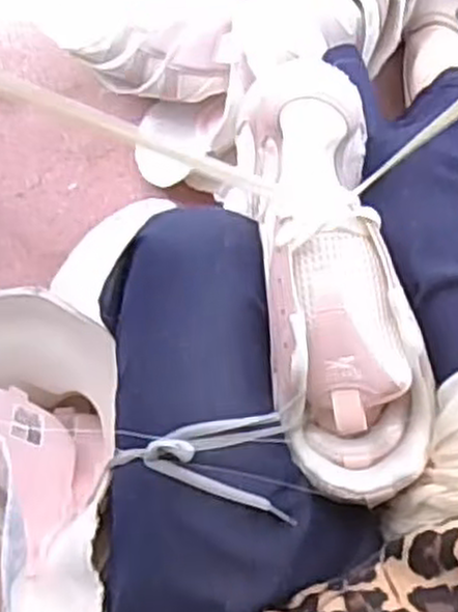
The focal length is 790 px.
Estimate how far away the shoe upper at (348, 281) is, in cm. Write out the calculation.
Opposite edges: (271, 73), (383, 501)
Physical size: about 24.9 cm
Size in the image = sqrt((383 - 271)^2 + (501 - 73)^2) = 442 px
Depth = focal length * physical size / size in the image = 790 * 24.9 / 442 = 44.5 cm
